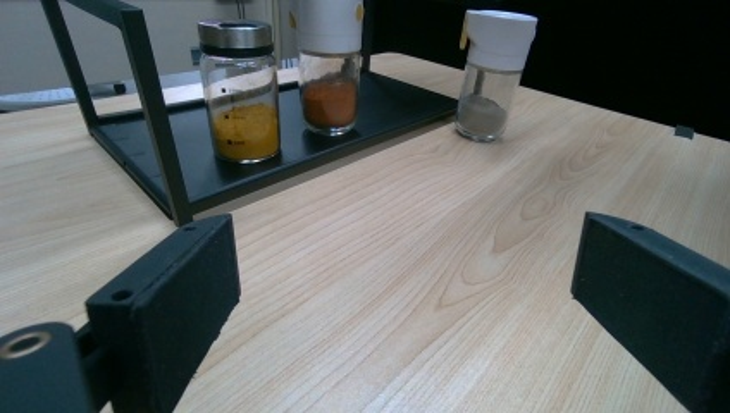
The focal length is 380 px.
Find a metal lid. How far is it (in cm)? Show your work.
Position in the image: (229, 36)
Edges: (200, 37), (271, 37)
Size in pixels = 271 - 200 = 71 px
True size ≈ 5.0 cm
Distance = focal length × true size / size in pixels = 380 × 5.0 / 71 = 26.8 cm
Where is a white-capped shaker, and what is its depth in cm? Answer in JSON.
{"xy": [498, 30], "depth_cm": 35.1}
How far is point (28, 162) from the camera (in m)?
0.317
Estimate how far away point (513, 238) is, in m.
0.277
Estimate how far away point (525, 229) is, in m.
0.287
